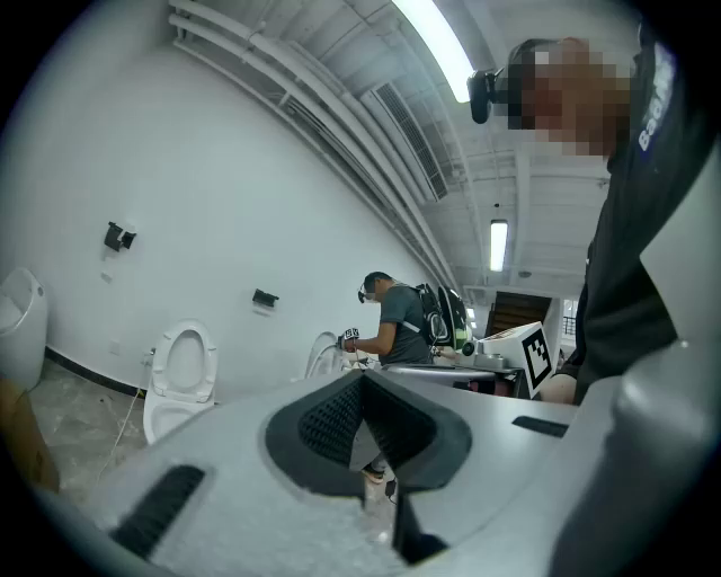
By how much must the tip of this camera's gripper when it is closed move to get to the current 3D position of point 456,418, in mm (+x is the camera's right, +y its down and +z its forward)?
(30, -1, -57)

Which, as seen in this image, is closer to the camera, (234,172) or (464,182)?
(234,172)

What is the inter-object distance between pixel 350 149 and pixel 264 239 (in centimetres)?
113.0

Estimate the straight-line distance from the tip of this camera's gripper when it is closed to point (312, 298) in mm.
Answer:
1560

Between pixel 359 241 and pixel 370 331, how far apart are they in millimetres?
1186

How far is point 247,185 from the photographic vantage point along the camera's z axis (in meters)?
1.06

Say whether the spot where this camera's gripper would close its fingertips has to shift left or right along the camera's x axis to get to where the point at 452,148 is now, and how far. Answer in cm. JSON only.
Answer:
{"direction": "right", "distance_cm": 88.7}

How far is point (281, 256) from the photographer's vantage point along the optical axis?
4.409 feet

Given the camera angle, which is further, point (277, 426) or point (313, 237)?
point (313, 237)

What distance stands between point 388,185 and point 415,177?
30.2 centimetres

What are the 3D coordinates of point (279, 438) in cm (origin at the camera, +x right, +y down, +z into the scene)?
(-2.8, 5.2, 4.4)

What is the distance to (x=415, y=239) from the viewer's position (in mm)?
2696

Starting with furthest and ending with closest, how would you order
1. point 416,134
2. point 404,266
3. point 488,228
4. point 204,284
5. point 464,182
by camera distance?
point 404,266
point 488,228
point 464,182
point 416,134
point 204,284

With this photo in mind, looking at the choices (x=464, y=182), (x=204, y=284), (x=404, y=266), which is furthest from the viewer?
(x=404, y=266)

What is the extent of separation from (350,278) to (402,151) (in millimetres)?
1427

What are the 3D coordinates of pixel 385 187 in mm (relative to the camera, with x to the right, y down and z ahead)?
(271, -1070, 1665)

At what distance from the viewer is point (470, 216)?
6.624ft

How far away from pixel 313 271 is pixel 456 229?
222.3cm

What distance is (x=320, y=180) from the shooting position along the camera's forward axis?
4.985 ft

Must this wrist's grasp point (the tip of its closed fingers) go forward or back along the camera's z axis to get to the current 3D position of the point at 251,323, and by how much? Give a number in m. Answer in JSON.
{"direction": "forward", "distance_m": 1.098}

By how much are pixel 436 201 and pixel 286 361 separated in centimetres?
227.2

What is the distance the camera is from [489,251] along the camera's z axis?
96.12 inches

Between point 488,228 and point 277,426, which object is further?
point 488,228

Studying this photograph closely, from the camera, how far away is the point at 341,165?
159.3 centimetres

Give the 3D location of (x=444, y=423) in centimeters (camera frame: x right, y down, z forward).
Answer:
(3.3, 5.3, 5.2)

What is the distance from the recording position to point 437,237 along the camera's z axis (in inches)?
108.56

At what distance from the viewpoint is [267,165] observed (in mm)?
1135
